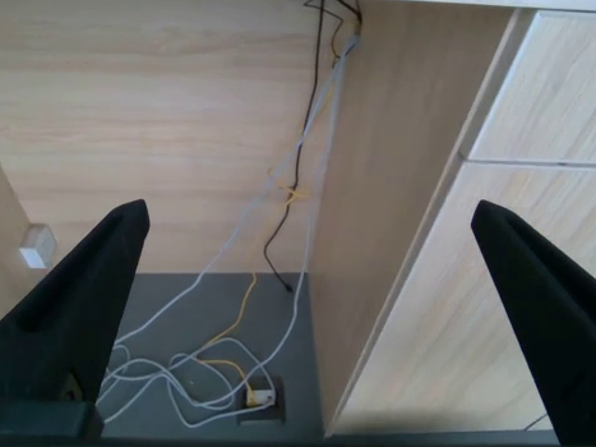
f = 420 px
### Is the surface at (375, 73) or is the surface at (250, 387) the farther one from the camera? Reply in plain English.
Between the surface at (375, 73) and the surface at (250, 387), the greater distance from the camera belongs to the surface at (250, 387).

### Estimate how far from the lens the surface at (319, 388) is. Reply in plain English.
The surface at (319, 388) sits 101.2 centimetres from the camera.

### is the camera less than 68 centimetres away from the surface at (142, 428)
Reply YES or NO.
NO.

### Estimate depth: the surface at (396, 41). Reply in plain English.
The range from the camera to the surface at (396, 41) is 55.1 centimetres.

